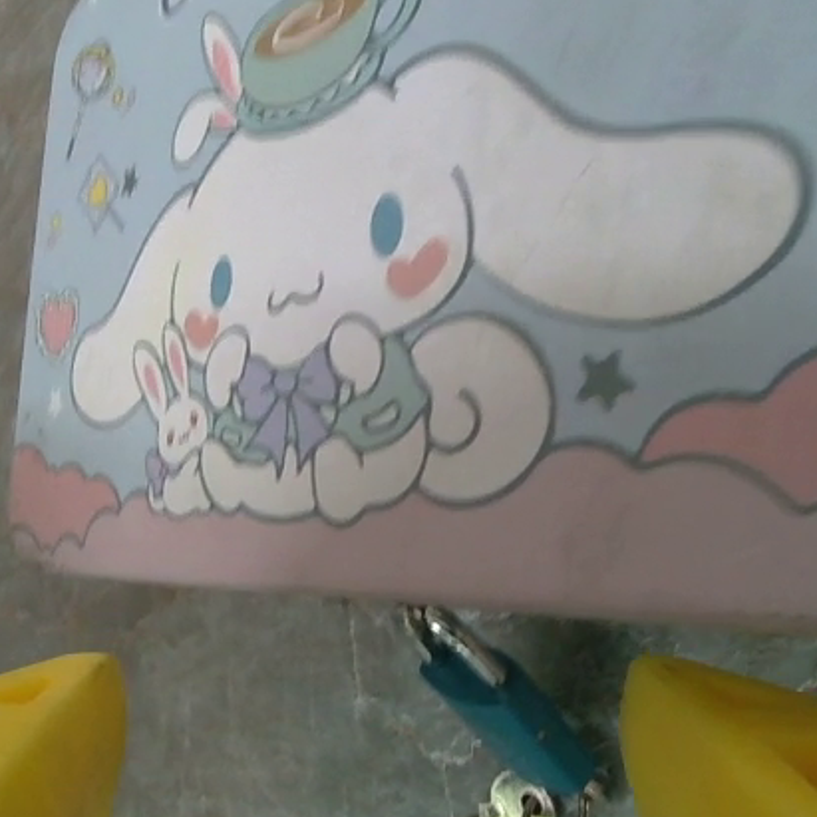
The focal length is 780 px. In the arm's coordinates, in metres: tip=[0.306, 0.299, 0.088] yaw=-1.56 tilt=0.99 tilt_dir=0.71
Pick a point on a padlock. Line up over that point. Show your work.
Padlock: at (511, 714)
Where the gripper would land: (642, 654)
Error right in the image ~ -0.009 m
Error up in the image ~ -0.009 m
Image right, in the arm's axes = (cos(yaw), sin(yaw)) = (cos(-1.56), sin(-1.56)) = (0.011, -1.000)
Image up, in the arm's axes = (-sin(yaw), cos(yaw)) = (1.000, 0.011)
Move = error right * image right + error up * image up = -0.009 * (0.011, -1.000) + (-0.009) * (1.000, 0.011) = (-0.009, 0.009) m
New position = tip + move = (0.306, 0.299) + (-0.009, 0.009) = (0.297, 0.308) m
Length of the move = sqrt((-0.009)**2 + 0.009**2) = 0.013 m
Lined up before the move (within 0.02 m)? 0.013 < 0.02, so yes
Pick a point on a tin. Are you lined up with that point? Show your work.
Tin: at (523, 225)
Where the gripper would land: (642, 654)
Error right in the image ~ 0.027 m (as if seen from straight overhead; perspective puts the point's pixel left of the landing spot)
Error up in the image ~ 0.050 m
Image right, in the arm's axes = (cos(yaw), sin(yaw)) = (cos(-1.56), sin(-1.56)) = (0.011, -1.000)
Image up, in the arm's axes = (-sin(yaw), cos(yaw)) = (1.000, 0.011)
Move = error right * image right + error up * image up = 0.027 * (0.011, -1.000) + 0.050 * (1.000, 0.011) = (0.050, -0.026) m
New position = tip + move = (0.306, 0.299) + (0.050, -0.026) = (0.356, 0.273) m
Length of the move = sqrt(0.050**2 + (-0.026)**2) = 0.056 m
Lined up (within 0.02 m)? 0.056 >= 0.02, so no
